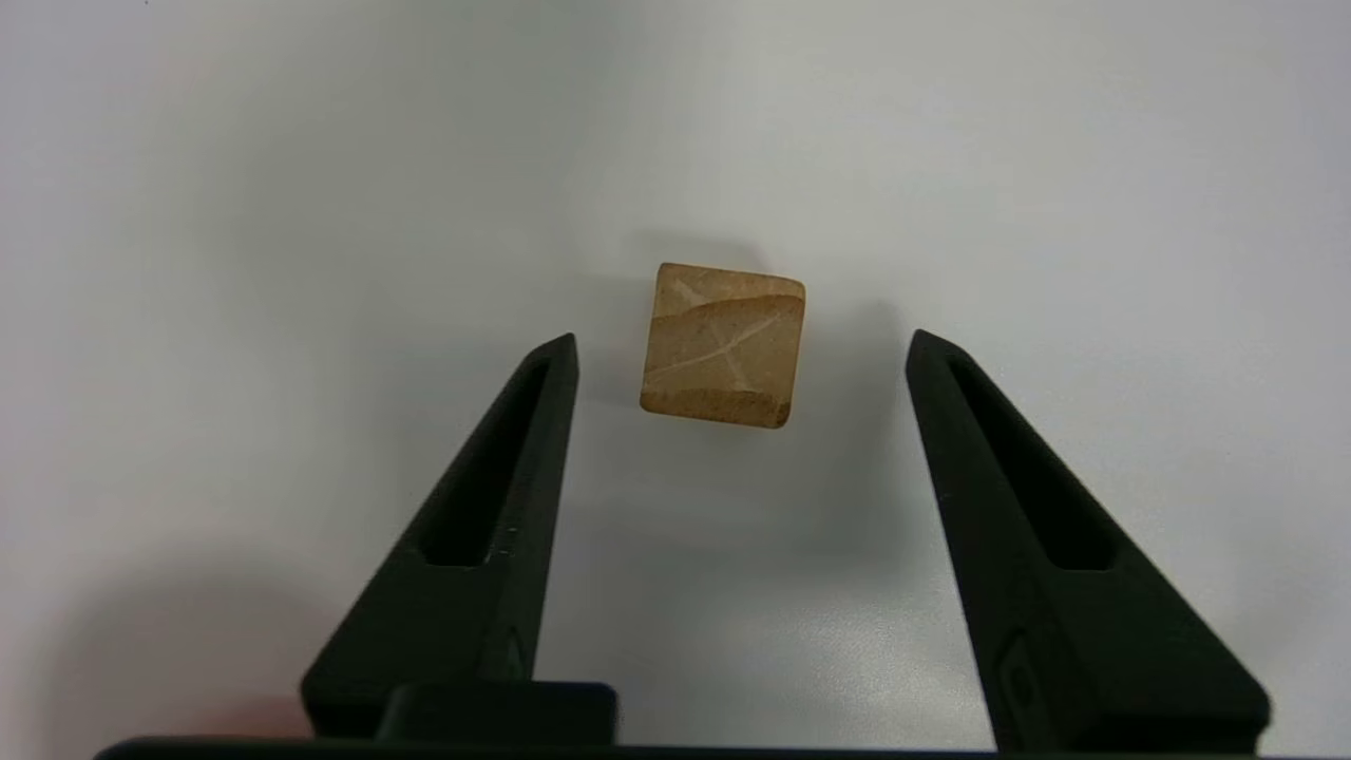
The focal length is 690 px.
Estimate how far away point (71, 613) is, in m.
0.155
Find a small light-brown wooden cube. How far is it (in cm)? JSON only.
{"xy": [724, 347], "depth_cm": 11.1}
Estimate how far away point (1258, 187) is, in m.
0.139
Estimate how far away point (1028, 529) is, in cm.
8.2
